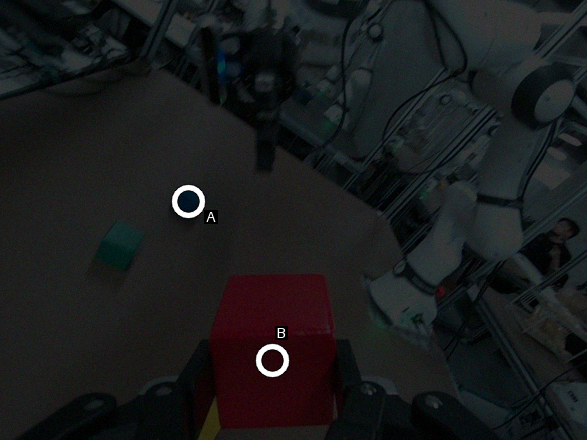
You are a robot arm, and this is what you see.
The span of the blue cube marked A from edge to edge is 0.057 meters.
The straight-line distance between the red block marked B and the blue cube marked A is 0.668 meters.
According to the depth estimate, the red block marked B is 0.137 meters from the camera.
